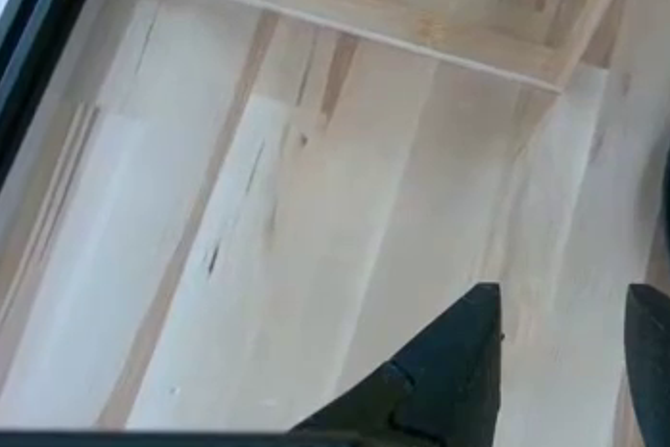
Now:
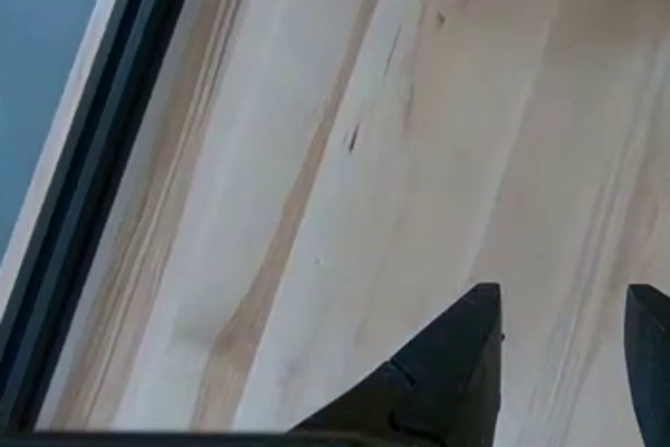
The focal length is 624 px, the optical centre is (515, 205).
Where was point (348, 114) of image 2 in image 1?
[207, 236]
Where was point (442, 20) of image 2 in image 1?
[304, 140]
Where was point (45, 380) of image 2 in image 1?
out of view
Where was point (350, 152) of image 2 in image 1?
[209, 274]
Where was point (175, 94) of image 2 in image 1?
[15, 223]
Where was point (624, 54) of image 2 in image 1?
[481, 169]
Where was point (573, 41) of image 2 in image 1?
[432, 158]
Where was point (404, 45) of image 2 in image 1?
[265, 165]
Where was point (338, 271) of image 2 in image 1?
[195, 400]
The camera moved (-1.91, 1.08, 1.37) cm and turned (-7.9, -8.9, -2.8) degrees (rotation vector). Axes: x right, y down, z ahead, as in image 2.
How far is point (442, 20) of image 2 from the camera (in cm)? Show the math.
Same point in image 1: (304, 140)
Lens distortion: small
Without the rotation = (304, 140) rotated by (7.9, 8.9, 2.8) degrees = (409, 48)
Shift in x = 409 - 442 = -33 px
Pixels from centre = 409 - 515 = -106 px
Depth = (focal length · move right - pixels from centre · move ahead) / shift = (624 · (-1.91) - (-106) · 1.37) / (-33) = (-1191.84 - (-145.22)) / (-33) = -1046.62 / (-33) = 31.7 cm
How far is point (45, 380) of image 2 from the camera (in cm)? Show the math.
Same point in image 1: out of view, so can't triangulate
Estimated depth ≈ 30.5 cm
